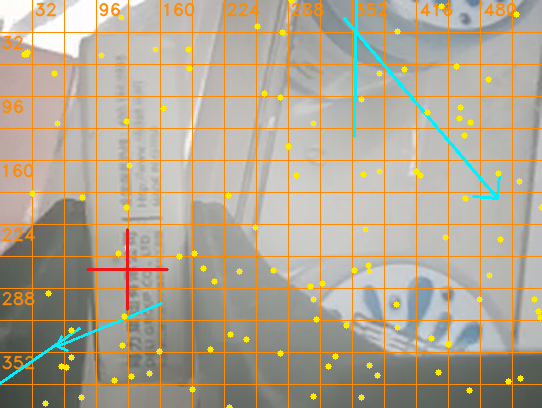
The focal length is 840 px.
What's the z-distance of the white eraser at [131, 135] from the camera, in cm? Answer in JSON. {"value_cm": 14}
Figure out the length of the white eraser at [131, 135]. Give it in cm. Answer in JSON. {"value_cm": 6}
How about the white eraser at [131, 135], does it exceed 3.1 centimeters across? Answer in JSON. {"value": false}
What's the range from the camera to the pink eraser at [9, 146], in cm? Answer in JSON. {"value_cm": 21}
